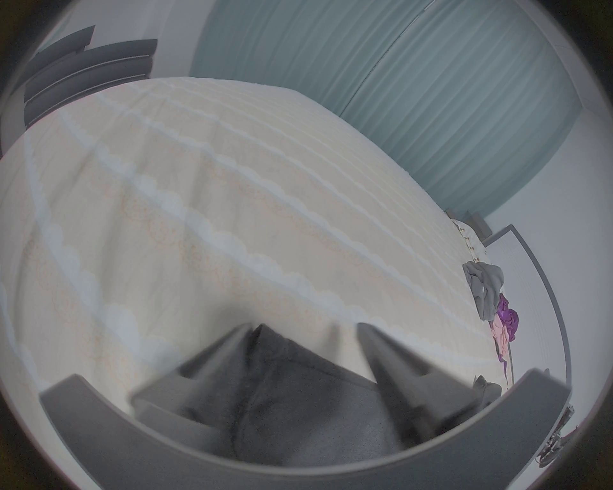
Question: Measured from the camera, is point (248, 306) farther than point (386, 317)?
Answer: no

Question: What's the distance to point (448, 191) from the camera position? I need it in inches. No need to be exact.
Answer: 46

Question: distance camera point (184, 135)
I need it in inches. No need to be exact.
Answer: 5

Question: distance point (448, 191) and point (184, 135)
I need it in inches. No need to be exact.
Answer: 71

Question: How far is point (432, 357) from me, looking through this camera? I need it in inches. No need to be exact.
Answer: 6

